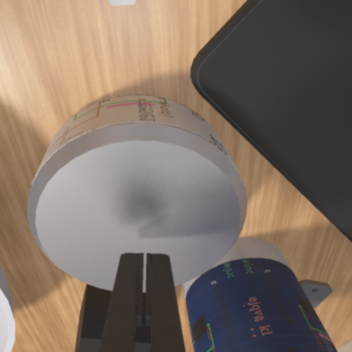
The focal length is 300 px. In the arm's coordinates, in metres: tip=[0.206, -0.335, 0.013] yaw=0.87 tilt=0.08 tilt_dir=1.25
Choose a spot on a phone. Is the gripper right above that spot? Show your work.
Phone: at (307, 100)
Going straight down, the gripper lands at: (143, 237)
Gap right in the image ≈ 0.064 m
Gap up in the image ≈ 0.046 m
Image right, in the arm's axes = (cos(yaw), sin(yaw)) = (cos(0.87), sin(0.87)) = (0.645, 0.764)
Image up, in the arm's axes = (-sin(yaw), cos(yaw)) = (-0.764, 0.645)
Move = gap right × image right + gap up × image up = 0.064 × (0.645, 0.764) + 0.046 × (-0.764, 0.645) = (0.006, 0.079) m
Goal = tip + move = (0.206, -0.335) + (0.006, 0.079) = (0.212, -0.256) m
Length of the move = √(0.006² + 0.079²) = 0.079 m
Lined up (within 0.02 m)? 0.079 ≥ 0.02, so no
